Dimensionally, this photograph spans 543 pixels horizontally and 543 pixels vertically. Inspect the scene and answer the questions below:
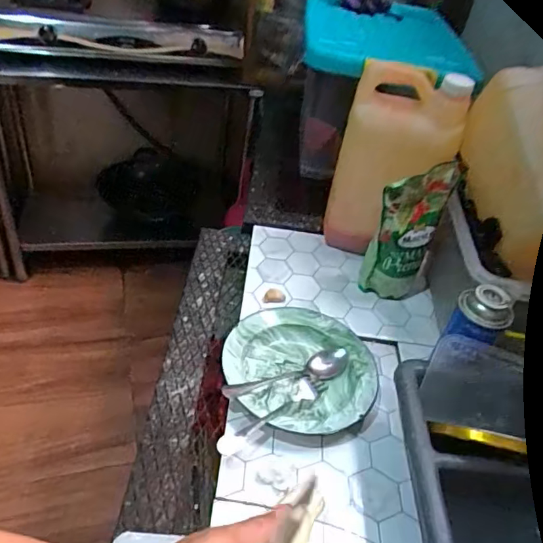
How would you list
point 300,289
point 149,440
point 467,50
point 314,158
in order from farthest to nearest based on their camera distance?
point 467,50
point 314,158
point 300,289
point 149,440

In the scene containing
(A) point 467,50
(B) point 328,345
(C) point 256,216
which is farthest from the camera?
(A) point 467,50

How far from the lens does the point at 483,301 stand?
60.1 centimetres

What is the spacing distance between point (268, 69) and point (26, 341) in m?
1.221

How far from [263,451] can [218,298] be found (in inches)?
11.09

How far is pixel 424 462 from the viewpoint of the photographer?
49.9 centimetres

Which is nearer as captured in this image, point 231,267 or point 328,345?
point 328,345

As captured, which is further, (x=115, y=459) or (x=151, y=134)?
(x=151, y=134)

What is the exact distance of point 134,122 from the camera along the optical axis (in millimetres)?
1902

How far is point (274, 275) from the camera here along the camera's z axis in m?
0.847

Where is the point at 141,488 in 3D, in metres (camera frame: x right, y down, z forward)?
(-0.149, 0.249, 0.557)

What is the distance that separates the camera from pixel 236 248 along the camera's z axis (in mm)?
900

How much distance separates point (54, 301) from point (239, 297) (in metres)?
1.176

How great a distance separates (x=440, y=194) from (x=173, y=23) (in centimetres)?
119.3

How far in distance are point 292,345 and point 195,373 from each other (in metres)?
0.150

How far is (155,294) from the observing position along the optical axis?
179.2cm

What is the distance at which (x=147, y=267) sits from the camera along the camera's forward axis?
1.840 meters

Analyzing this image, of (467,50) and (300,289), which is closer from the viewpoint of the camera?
(300,289)

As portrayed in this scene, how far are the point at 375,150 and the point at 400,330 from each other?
30.4cm

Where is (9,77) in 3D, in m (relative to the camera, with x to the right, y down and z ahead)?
(-0.703, -0.520, 1.305)

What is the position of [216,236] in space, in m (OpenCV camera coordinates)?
(-0.103, -0.066, 0.915)

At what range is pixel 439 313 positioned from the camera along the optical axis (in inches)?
32.22

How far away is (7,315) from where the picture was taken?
1680mm
